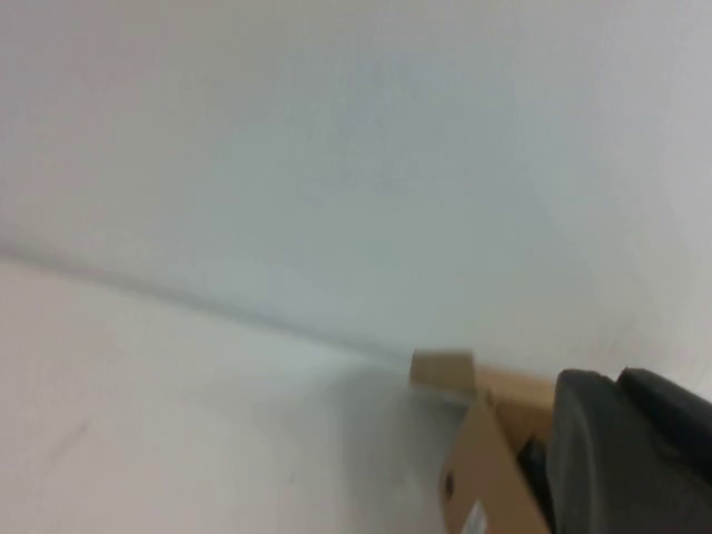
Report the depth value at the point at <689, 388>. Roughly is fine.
The camera is 34 inches from the point at <689, 388>.
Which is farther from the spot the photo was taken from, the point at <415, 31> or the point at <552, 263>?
The point at <552, 263> is the farther one.
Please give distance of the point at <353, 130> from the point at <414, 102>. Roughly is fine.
Straight line: 3 inches.
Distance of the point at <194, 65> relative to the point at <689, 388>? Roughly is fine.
Around 28 inches.
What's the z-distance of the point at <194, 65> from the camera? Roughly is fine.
Approximately 28 inches.
